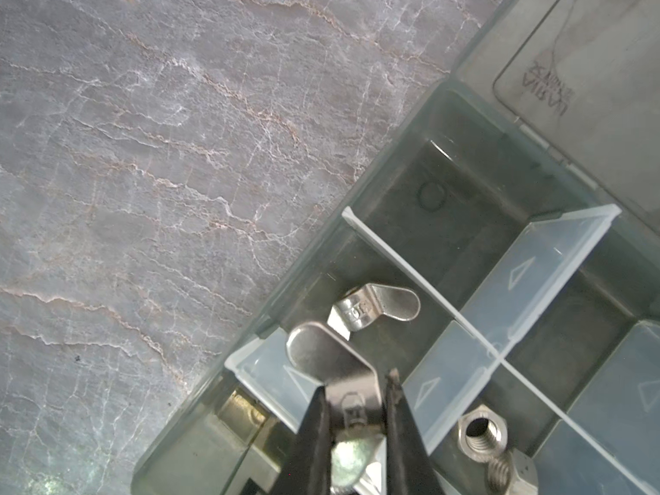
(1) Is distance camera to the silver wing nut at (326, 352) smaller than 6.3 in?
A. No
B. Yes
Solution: B
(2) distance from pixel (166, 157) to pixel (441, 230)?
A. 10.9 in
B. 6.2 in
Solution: B
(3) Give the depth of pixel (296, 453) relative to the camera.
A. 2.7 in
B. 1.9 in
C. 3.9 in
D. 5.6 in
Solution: A
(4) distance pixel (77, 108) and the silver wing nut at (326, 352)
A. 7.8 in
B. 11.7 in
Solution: A
